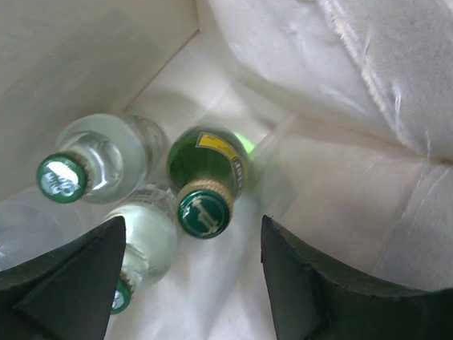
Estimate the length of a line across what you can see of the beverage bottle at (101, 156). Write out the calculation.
Physical size ≈ 6.2 cm
Edges: (100, 203), (102, 114)
Size in the image = √((102 - 100)² + (203 - 114)²) = 89 px
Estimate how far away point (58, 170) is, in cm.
16.5
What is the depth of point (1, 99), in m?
0.167
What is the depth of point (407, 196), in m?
0.093
